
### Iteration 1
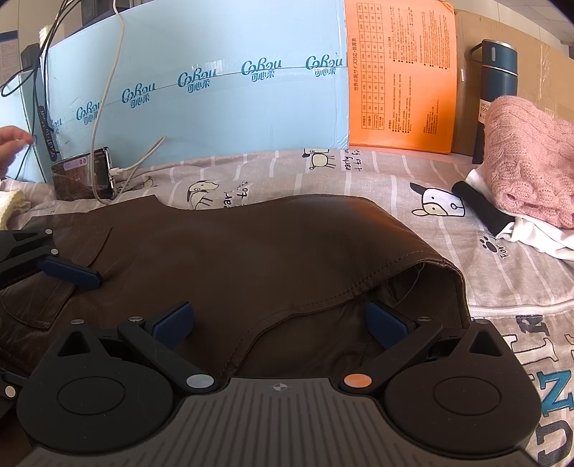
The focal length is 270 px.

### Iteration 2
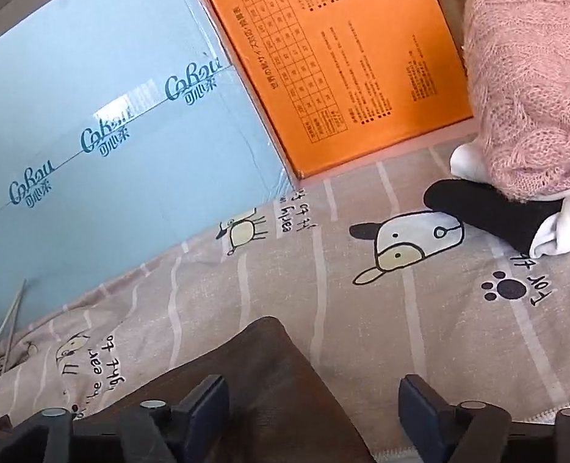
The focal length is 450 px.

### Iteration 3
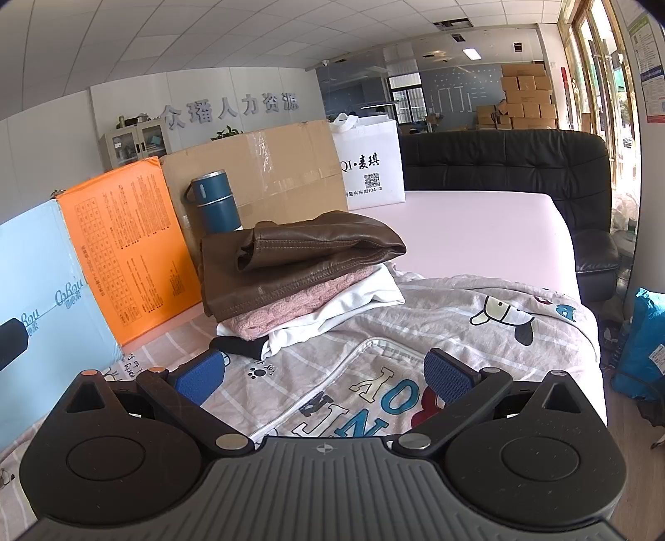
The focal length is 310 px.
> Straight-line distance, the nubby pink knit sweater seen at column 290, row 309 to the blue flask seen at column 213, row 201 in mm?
245 millimeters
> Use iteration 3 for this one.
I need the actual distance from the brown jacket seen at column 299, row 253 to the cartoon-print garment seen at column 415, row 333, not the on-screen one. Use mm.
152 millimeters
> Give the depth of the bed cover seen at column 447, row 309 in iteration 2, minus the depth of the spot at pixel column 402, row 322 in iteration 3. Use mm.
-138 millimeters
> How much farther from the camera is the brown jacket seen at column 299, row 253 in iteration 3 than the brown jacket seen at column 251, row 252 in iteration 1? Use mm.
156 millimeters
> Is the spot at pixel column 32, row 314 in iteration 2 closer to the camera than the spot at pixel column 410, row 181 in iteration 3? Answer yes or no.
yes
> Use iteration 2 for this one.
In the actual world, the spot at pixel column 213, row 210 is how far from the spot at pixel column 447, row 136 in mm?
229 millimeters
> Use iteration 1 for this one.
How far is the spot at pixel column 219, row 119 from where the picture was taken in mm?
339 millimeters
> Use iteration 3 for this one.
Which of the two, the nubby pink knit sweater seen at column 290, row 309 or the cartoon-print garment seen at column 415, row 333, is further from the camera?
the nubby pink knit sweater
